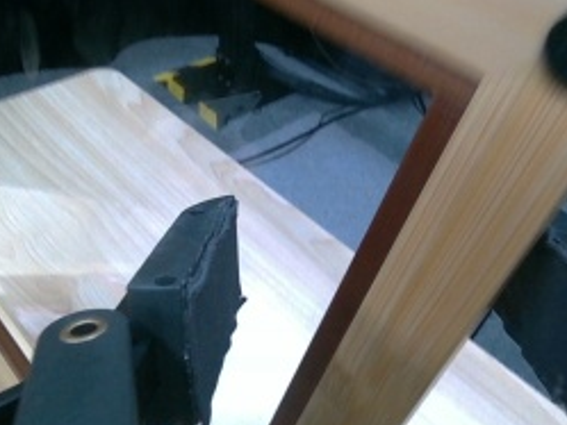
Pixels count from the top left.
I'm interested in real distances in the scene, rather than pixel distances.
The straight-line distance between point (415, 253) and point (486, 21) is 1.7 inches.
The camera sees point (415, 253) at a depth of 3.2 inches.
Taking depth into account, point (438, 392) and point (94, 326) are 11.8 inches apart.
